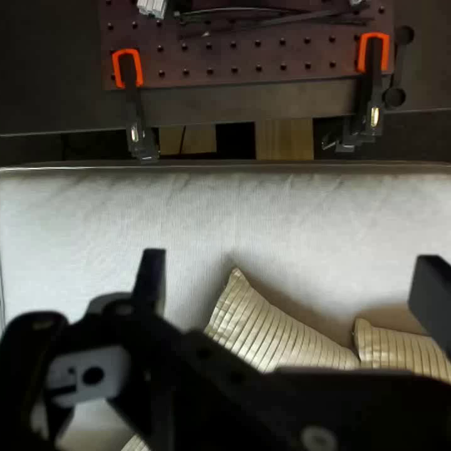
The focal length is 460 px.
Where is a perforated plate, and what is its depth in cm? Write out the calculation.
Location: (306, 51)
Edge pixels: (101, 44), (357, 44)
Size in the image = 357 - 101 = 256 px
True size ~ 43.2 cm
Distance = focal length * true size / size in the image = 460 * 43.2 / 256 = 77.6 cm
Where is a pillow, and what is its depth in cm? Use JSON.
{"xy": [250, 326], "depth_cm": 76.8}
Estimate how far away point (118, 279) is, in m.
0.860
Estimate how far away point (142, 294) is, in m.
0.127
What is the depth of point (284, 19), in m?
0.763
